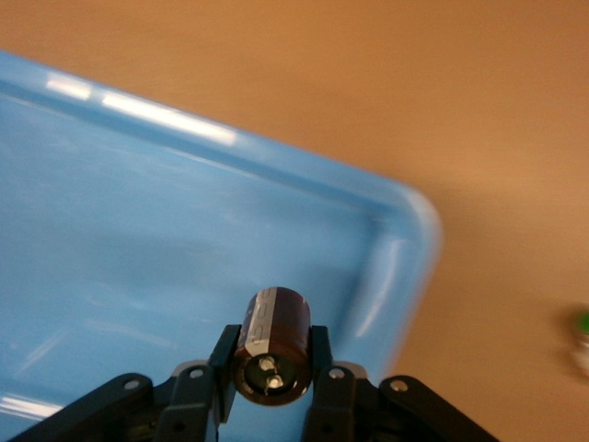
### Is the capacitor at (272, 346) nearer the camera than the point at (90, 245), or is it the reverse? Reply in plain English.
Closer: the capacitor at (272, 346)

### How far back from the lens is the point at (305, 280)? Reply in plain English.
Roughly 243 mm from the viewpoint.

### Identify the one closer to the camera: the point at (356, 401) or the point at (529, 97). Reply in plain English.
The point at (356, 401) is nearer.

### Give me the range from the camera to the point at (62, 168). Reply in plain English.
Its depth is about 221 mm.

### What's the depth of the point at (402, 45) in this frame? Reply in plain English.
217 mm, roughly.

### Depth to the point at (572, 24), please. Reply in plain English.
219 mm or so.

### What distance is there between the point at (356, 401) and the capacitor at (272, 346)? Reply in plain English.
That's roughly 35 mm.

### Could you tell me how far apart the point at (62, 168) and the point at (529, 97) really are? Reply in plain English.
Somewhere around 299 mm.

